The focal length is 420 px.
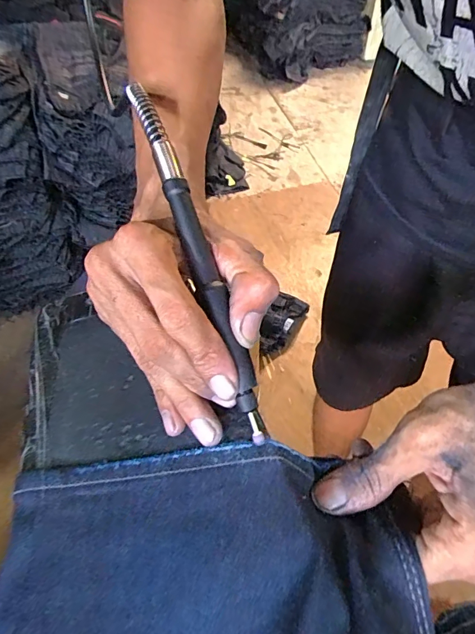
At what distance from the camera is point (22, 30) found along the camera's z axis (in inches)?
50.55

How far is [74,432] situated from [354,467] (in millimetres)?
157

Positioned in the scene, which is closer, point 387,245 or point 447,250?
point 447,250

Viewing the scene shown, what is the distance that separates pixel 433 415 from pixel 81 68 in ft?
4.557

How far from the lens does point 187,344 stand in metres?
0.201

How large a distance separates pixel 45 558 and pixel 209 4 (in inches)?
15.69

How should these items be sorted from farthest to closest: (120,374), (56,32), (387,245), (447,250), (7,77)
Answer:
(56,32) > (7,77) > (387,245) > (447,250) > (120,374)

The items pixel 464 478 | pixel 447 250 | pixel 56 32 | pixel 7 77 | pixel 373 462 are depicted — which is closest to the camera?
pixel 464 478

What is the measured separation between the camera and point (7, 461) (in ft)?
4.101

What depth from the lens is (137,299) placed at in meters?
0.211

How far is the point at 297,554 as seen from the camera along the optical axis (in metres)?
0.188

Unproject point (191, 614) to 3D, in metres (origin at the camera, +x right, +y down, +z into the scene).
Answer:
(-0.020, 0.127, 0.179)

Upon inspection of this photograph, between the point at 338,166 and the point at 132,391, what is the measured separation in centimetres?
218.5

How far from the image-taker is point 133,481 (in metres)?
0.216

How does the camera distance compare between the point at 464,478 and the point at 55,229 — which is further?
the point at 55,229

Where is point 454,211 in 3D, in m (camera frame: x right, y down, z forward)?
(0.188, -0.091, 0.363)

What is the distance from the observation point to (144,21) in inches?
12.94

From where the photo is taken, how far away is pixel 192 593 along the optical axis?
0.600ft

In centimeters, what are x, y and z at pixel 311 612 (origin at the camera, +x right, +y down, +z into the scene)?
(3.0, 11.9, 17.0)

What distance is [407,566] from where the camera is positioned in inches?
7.55

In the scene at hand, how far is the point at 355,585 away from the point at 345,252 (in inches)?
16.31

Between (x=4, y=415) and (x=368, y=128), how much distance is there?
56.69 inches

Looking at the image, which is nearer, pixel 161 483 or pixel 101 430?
pixel 161 483
